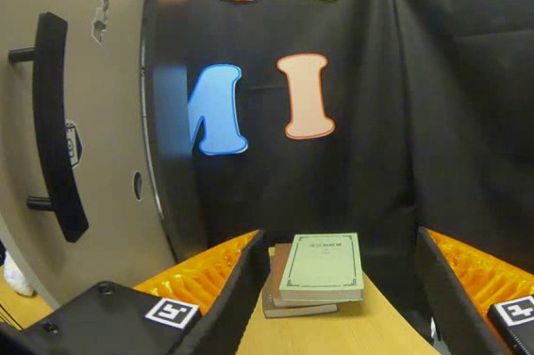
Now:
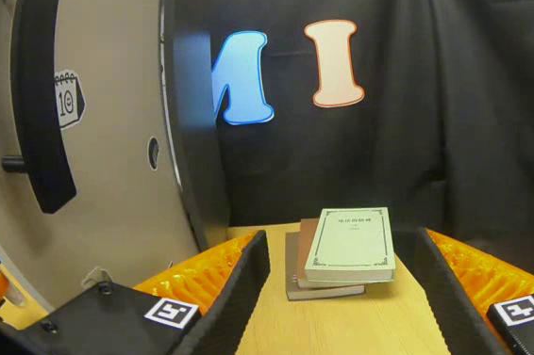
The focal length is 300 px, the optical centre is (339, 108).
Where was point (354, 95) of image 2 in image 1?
[324, 127]
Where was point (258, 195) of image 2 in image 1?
[233, 222]
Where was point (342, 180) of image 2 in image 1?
[313, 207]
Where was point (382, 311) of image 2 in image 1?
[354, 327]
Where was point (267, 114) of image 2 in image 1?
[241, 145]
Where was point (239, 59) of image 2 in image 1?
[214, 92]
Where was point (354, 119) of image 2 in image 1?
[325, 149]
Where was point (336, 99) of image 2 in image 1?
[307, 131]
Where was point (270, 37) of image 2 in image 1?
[244, 70]
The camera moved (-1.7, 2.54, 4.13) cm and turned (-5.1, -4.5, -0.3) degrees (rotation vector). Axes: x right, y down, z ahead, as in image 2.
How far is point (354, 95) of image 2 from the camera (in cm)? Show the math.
Same point in image 1: (324, 127)
Lens distortion: small
Without the rotation = (324, 127) rotated by (5.1, 4.5, 0.3) degrees = (348, 100)
Shift in x = 348 - 354 = -6 px, too small to triangulate
Estimated depth ≈ 93.5 cm
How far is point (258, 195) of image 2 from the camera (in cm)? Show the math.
Same point in image 1: (233, 222)
Lens distortion: too large to triangulate
Estimated depth ≈ 88.9 cm
